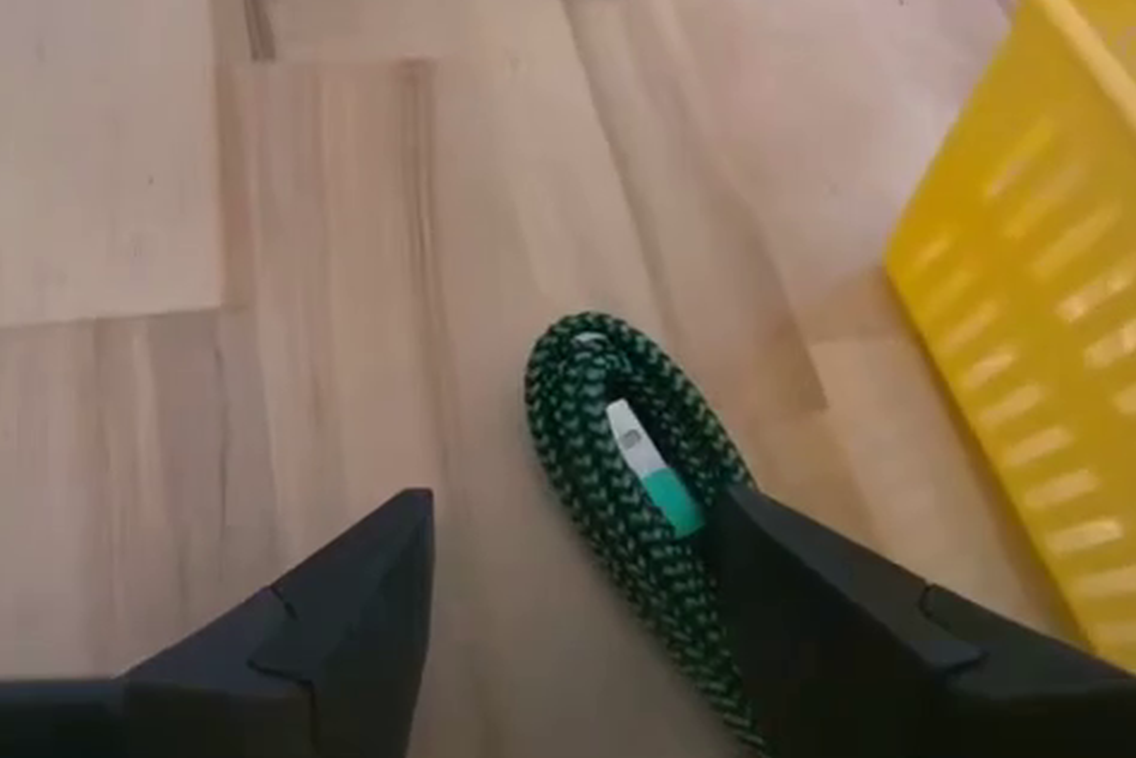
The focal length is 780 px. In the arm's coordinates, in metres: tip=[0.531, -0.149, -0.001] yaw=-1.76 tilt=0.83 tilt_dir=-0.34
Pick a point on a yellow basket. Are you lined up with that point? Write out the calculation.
Yellow basket: at (1084, 272)
Where the gripper would land if lowered straight down: (582, 517)
Gap right in the picture: about 0.060 m
Gap up in the picture: about 0.025 m
Picture right, in the arm's axes = (cos(yaw), sin(yaw)) = (cos(-1.76), sin(-1.76)) = (-0.188, -0.982)
Picture up, in the arm's axes = (-sin(yaw), cos(yaw)) = (0.982, -0.188)
Move = gap right * picture right + gap up * picture up = 0.060 * (-0.188, -0.982) + 0.025 * (0.982, -0.188) = (0.013, -0.064) m
Goal = tip + move = (0.531, -0.149) + (0.013, -0.064) = (0.544, -0.213) m
Length of the move = sqrt(0.013^2 + (-0.064)^2) = 0.065 m
Lined up (within 0.02 m)? 0.065 >= 0.02, so no
